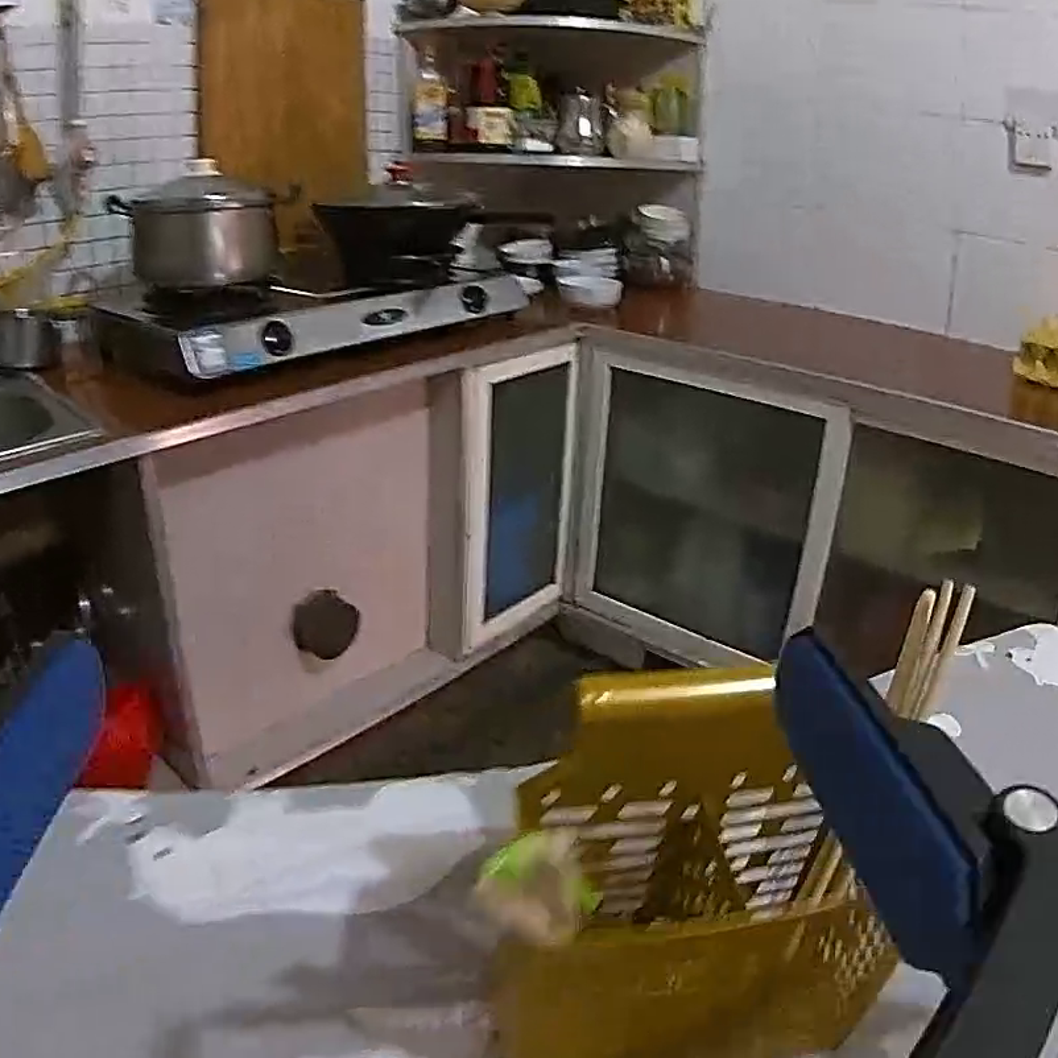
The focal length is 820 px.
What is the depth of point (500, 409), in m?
1.469
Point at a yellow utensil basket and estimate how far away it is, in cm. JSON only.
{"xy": [694, 972], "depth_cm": 20.9}
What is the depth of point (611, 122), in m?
1.807
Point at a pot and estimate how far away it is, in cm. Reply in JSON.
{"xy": [203, 227], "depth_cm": 117.2}
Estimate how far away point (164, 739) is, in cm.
119.4
